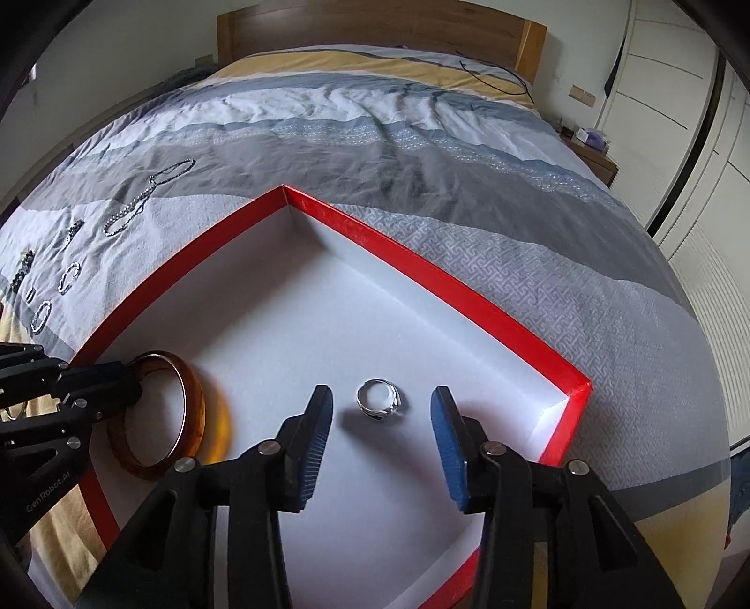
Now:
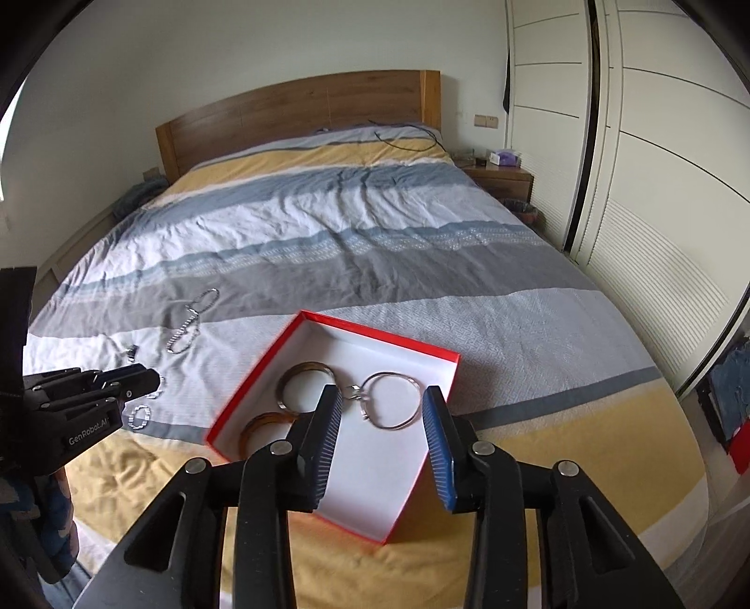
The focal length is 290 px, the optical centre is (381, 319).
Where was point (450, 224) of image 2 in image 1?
[539, 161]
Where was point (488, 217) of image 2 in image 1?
[586, 175]
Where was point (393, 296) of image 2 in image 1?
[444, 212]
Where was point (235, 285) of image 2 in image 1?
[218, 157]
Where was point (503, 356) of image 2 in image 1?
[611, 389]
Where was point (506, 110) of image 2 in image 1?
[607, 93]
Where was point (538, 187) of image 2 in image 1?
[619, 181]
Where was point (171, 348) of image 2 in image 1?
[108, 228]
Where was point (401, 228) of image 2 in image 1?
[474, 143]
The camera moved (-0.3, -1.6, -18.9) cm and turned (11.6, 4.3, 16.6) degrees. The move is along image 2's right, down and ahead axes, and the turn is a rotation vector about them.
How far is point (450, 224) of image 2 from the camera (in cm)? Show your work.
In image 1: (539, 161)
Lens distortion: too large to triangulate
Depth ~ 61.0 cm
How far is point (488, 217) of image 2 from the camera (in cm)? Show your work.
In image 1: (586, 175)
Lens distortion: too large to triangulate
Depth ~ 63.1 cm
